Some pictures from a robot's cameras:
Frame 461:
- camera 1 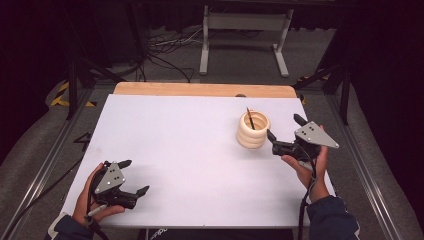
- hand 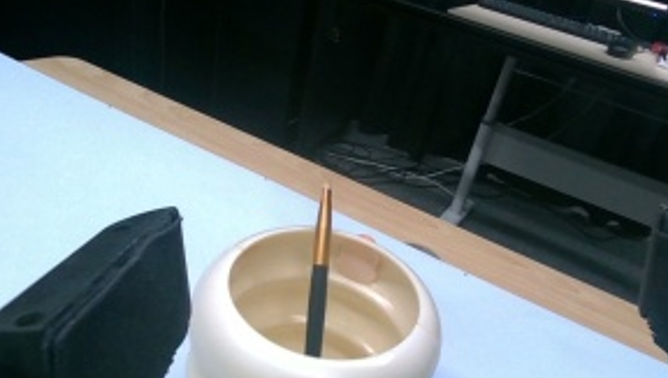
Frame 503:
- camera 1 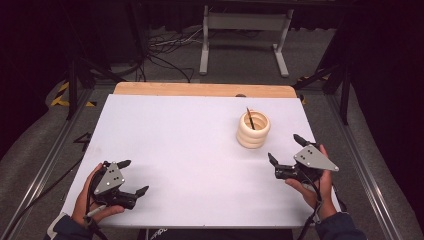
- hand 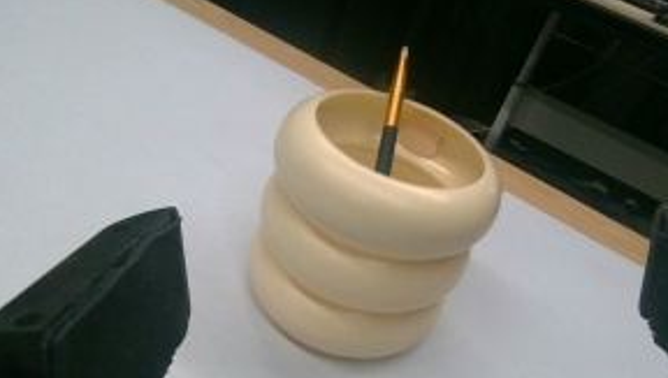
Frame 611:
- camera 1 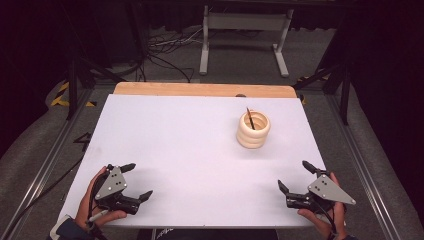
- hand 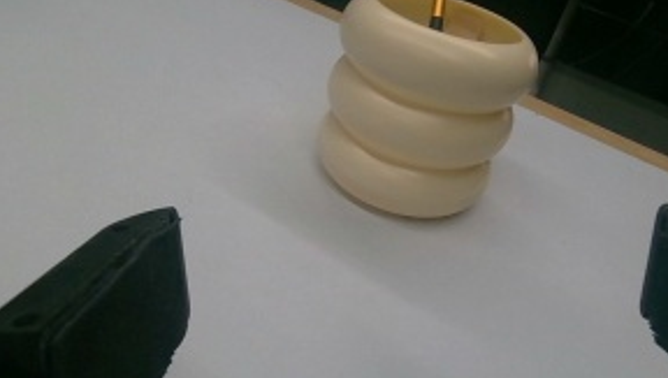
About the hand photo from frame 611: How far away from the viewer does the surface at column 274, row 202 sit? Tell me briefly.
That's 26 centimeters.

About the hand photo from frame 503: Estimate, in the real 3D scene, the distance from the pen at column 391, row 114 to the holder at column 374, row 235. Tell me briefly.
Approximately 7 centimeters.

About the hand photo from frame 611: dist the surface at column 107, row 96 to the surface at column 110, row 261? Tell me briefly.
I get 27 centimeters.

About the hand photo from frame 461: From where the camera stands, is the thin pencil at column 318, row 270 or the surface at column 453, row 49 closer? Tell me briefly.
The thin pencil at column 318, row 270 is closest.

